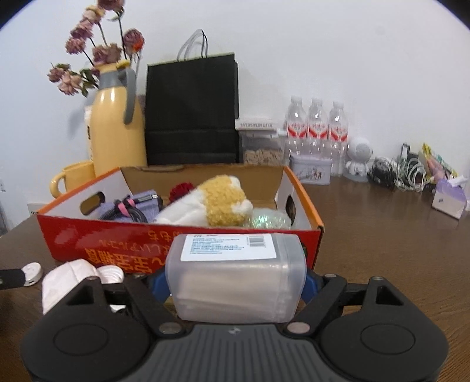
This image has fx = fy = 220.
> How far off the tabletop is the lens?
The camera is at 155 mm.
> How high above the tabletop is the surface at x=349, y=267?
Its height is 0 mm.
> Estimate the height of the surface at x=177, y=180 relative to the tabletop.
It's 42 mm up.
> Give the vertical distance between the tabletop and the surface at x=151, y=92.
Its height is 239 mm.
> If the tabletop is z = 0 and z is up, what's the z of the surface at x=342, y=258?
It's 0 mm up.
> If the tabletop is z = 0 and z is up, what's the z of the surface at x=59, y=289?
It's 20 mm up.
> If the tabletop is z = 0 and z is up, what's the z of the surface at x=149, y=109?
It's 192 mm up.
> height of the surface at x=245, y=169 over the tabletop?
It's 63 mm up.
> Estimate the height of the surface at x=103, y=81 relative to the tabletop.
It's 273 mm up.
